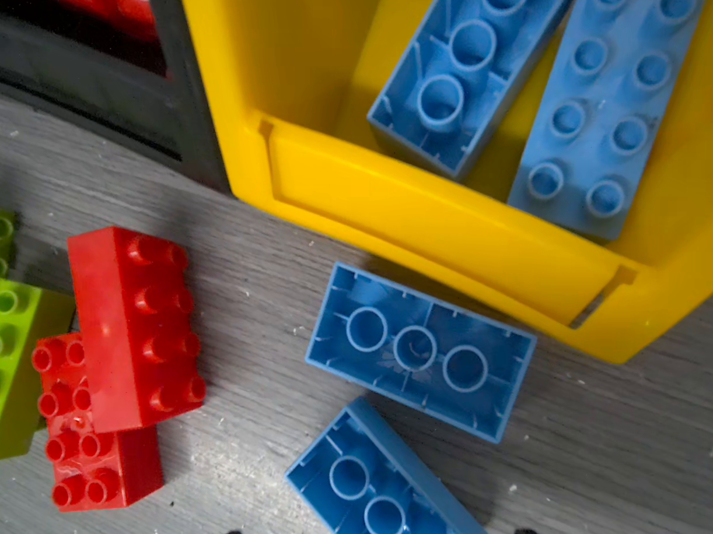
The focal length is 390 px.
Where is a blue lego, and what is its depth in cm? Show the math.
Position in the image: (634, 20)
Edge pixels: (549, 79), (661, 119)
Apparent size = √((661 − 549)² + (119 − 79)²) = 119 px
Real size ≈ 3.0 cm
Depth = focal length × real size ÷ apparent size = 390 × 3.0 ÷ 119 = 9.8 cm
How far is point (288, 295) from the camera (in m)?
0.15
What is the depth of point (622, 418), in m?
0.13
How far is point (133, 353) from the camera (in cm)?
12.9
